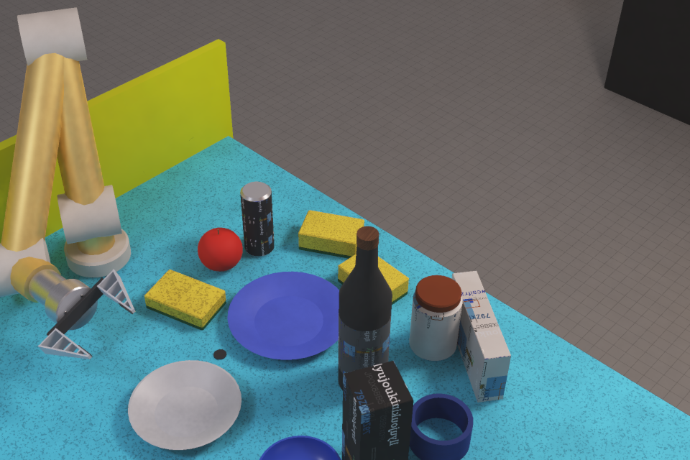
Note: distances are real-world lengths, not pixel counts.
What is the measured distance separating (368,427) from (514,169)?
2.144 metres

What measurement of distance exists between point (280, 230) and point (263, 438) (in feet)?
1.511

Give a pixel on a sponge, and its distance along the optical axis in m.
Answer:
(185, 300), 1.530 m

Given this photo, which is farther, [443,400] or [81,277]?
[81,277]

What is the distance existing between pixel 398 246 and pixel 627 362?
115.5 centimetres

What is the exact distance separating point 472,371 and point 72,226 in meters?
0.690

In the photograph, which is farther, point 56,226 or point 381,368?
point 56,226

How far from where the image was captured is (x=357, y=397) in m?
1.180

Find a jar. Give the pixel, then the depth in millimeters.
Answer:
(435, 318), 1404 millimeters

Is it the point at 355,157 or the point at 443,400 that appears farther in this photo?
the point at 355,157

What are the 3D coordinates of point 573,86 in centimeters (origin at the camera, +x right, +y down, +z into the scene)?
(88.2, -55.4, 360.8)

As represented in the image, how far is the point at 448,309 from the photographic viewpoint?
1.400m

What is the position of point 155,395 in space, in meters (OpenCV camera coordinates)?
(-0.285, 0.250, 1.407)

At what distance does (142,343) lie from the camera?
4.909 ft

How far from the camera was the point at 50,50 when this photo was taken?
1453mm

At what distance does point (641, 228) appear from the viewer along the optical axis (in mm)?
2980

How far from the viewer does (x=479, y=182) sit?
3.147 meters

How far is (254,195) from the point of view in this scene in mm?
1572

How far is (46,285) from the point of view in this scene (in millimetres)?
1418
